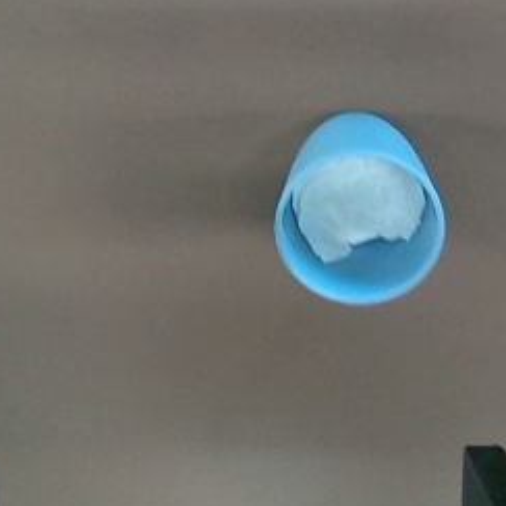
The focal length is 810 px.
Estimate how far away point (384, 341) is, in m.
0.518
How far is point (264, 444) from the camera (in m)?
0.552
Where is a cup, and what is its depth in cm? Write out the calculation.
Pixel: (382, 268)
Edges: (313, 133), (395, 296)
Apparent span = sqrt((395 - 313)**2 + (296 - 133)**2) = 182 px
Actual span ~ 9.6 cm
Distance from the camera = focal length * actual span / apparent span = 810 * 9.6 / 182 = 42.7 cm
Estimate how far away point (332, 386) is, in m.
0.533
